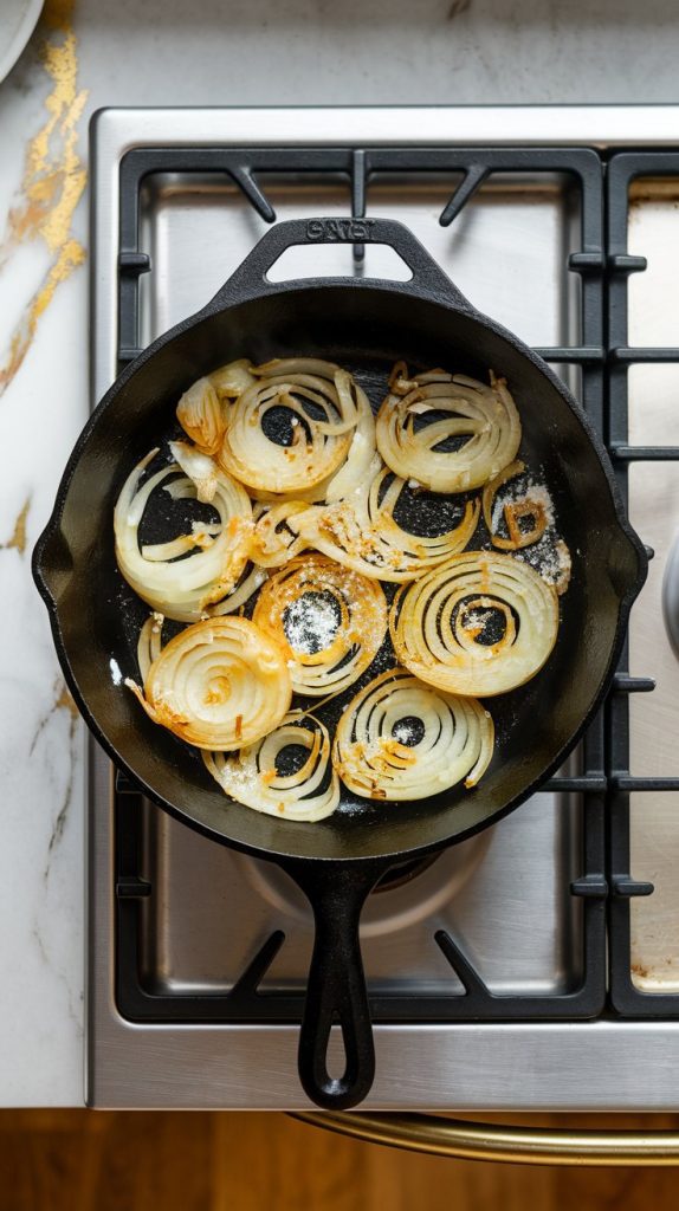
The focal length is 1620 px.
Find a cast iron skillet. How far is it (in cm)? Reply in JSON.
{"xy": [118, 613], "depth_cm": 85.7}
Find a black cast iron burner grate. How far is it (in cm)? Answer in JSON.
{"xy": [605, 727], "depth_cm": 83.9}
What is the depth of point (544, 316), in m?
0.87
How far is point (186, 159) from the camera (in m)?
0.85
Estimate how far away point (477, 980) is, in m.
0.84
